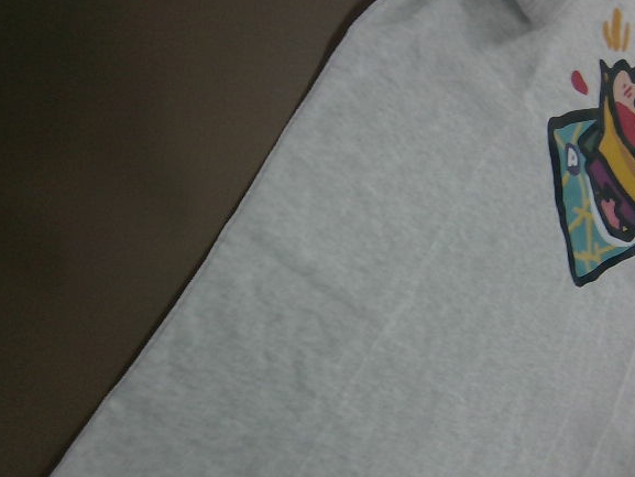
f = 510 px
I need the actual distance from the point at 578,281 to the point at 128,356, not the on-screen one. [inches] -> 13.3 inches
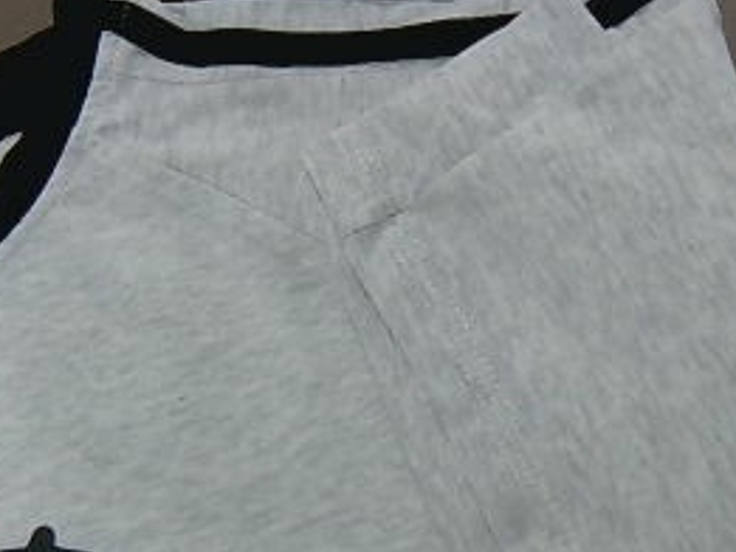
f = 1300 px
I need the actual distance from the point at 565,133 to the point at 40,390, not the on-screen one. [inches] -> 7.0 inches
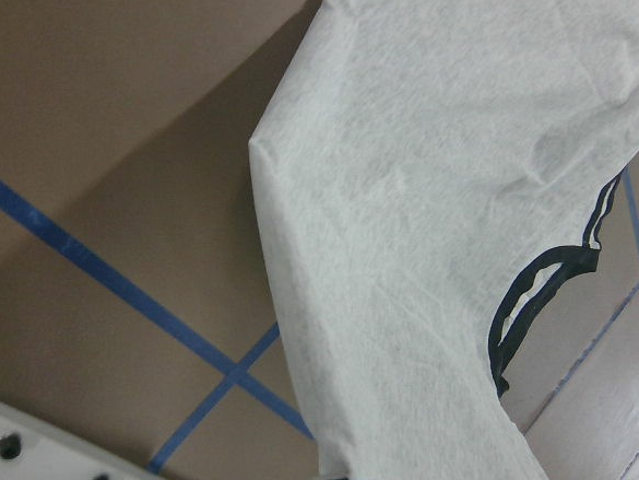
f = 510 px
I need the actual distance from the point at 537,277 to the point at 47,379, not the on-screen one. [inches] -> 16.7 inches
